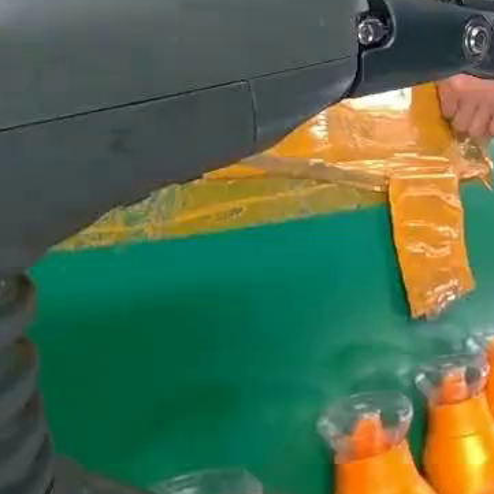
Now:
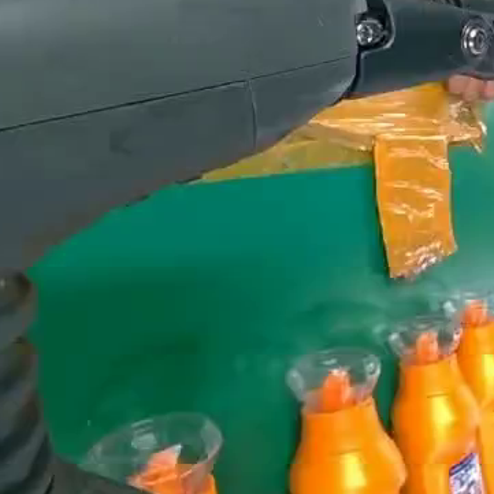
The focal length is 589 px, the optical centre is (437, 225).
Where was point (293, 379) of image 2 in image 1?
[324, 426]
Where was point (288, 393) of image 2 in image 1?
[319, 440]
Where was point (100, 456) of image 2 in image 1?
out of view
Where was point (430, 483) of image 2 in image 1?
out of view
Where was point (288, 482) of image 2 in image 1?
out of view
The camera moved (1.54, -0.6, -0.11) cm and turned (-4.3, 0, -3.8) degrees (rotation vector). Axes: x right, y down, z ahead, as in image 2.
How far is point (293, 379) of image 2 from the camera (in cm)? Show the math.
In image 1: (324, 426)
Lens distortion: small
Corrected for the turn = (324, 426) rotated by (4.3, 0, 3.8) degrees = (315, 370)
Shift in x = 315 − 293 = 22 px
Pixels from centre = 315 − 437 = -122 px
Depth = (focal length × move right − pixels from centre × move ahead) / shift = (589 × 1.54 − (-122) × (-0.11)) / 22 = (907.06 − 13.42) / 22 = 893.64 / 22 = 40.6 cm
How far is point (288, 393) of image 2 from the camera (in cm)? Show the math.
In image 1: (319, 440)
Lens distortion: small
Corrected for the turn = (319, 440) rotated by (4.3, 0, 3.8) degrees = (310, 383)
Shift in x = 310 − 288 = 22 px
Pixels from centre = 310 − 437 = -127 px
Depth = (focal length × move right − pixels from centre × move ahead) / shift = (589 × 1.54 − (-127) × (-0.11)) / 22 = (907.06 − 13.97) / 22 = 893.09 / 22 = 40.6 cm
